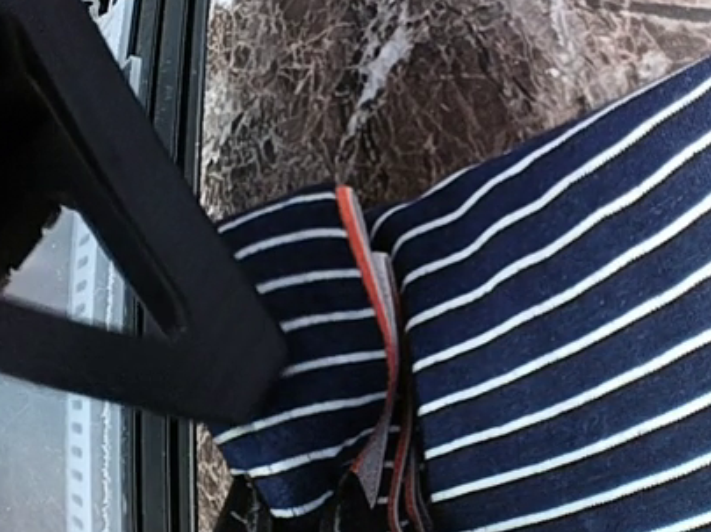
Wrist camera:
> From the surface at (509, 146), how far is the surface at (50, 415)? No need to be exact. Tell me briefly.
approx 28 cm
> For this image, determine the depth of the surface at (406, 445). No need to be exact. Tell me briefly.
Close to 10 cm.
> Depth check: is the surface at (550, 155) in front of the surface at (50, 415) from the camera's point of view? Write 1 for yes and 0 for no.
1
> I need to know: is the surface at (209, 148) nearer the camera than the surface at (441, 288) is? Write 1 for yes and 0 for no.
0
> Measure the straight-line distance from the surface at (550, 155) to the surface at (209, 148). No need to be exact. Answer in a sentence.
They're about 12 cm apart.
